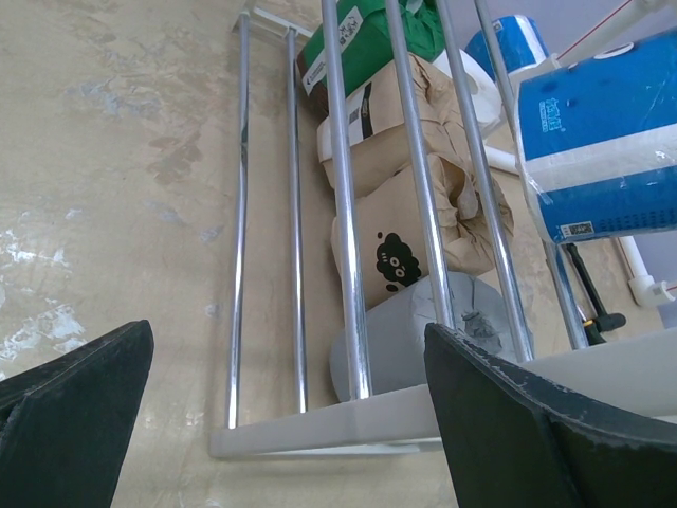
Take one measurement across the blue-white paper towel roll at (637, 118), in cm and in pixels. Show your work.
Actual size ≈ 10.0 cm
Edge pixels: (628, 45), (652, 229)
Size in pixels = √((652 − 628)² + (229 − 45)²) = 186 px
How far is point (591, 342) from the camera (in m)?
0.612
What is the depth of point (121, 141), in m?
0.396
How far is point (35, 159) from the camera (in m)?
0.353
